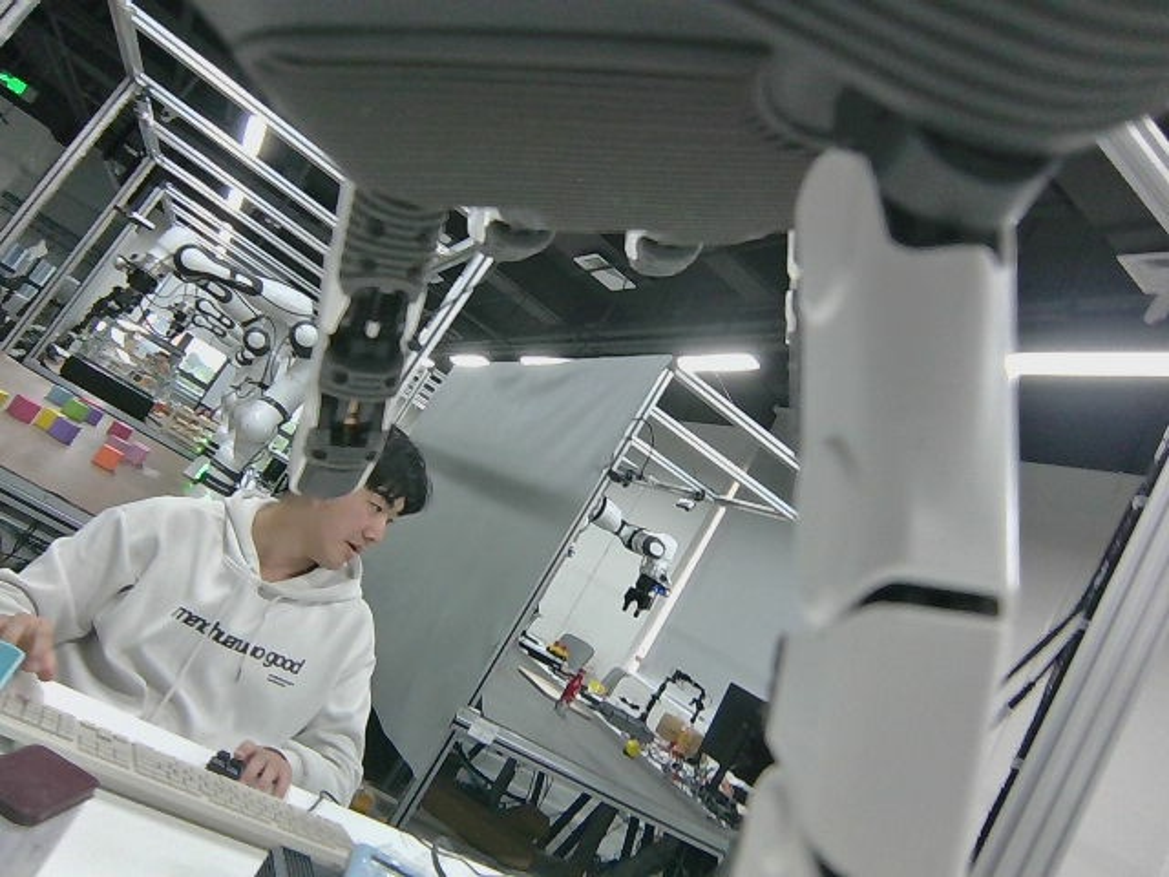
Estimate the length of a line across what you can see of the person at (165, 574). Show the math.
True size ≈ 52.0 cm
Edge pixels: (49, 547), (373, 623)
Size in pixels = √((373 - 49)² + (623 - 547)²) = 333 px
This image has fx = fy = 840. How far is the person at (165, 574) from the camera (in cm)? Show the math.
Distance from the camera = focal length × true size / size in pixels = 840 × 52.0 / 333 = 131.2 cm
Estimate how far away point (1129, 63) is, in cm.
6.9
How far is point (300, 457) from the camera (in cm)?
21.4
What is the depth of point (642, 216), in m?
0.11
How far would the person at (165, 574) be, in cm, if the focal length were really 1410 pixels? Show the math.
Distance from the camera = focal length × true size / size in pixels = 1410 × 52.0 / 333 = 220.2 cm
